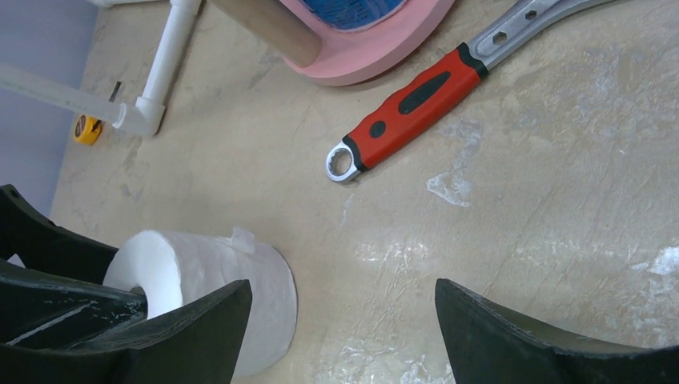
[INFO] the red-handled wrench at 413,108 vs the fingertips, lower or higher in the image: higher
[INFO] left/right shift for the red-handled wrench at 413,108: 5 cm to the right
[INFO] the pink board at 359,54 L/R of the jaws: right
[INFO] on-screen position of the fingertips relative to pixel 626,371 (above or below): above
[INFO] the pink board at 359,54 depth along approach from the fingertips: 18 cm
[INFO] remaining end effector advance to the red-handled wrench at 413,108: 13 cm
